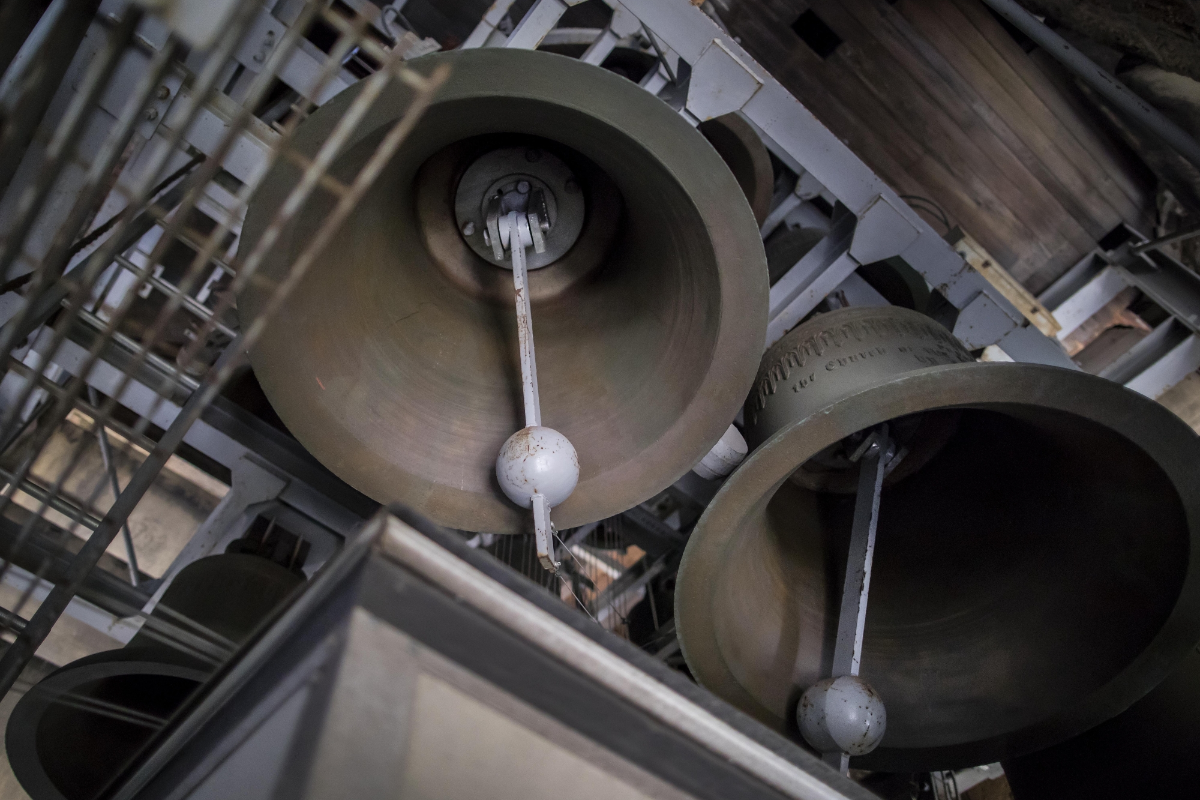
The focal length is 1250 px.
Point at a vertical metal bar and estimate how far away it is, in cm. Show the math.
Pixel: (859, 560)
Endpoints: (840, 675), (876, 433)
Apparent size = √((876 - 840)² + (675 - 433)²) = 245 px
Actual size ≈ 57.4 cm
Distance = focal length × actual size / apparent size = 1250 × 57.4 / 245 = 292.9 cm
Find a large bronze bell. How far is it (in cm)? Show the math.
Pixel: (451, 315)
Endpoints: (253, 365), (753, 228)
Apparent size = √((753 - 253)² + (365 - 228)²) = 518 px
Actual size ≈ 118.1 cm
Distance = focal length × actual size / apparent size = 1250 × 118.1 / 518 = 285.0 cm
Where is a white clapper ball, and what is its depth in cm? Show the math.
Pixel: (842, 716)
Endpoints: (795, 707), (887, 724)
Apparent size = √((887 - 795)² + (724 - 707)²) = 94 px
Actual size ≈ 20.4 cm
Distance = focal length × actual size / apparent size = 1250 × 20.4 / 94 = 271.3 cm
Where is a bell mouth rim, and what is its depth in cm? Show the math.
Pixel: (710, 210)
Endpoints: (282, 412), (743, 200)
Apparent size = √((743 - 282)² + (412 - 200)²) = 507 px
Actual size ≈ 108.1 cm
Distance = focal length × actual size / apparent size = 1250 × 108.1 / 507 = 266.5 cm
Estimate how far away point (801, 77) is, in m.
4.42
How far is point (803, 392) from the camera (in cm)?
297.0
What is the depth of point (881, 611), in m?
3.20
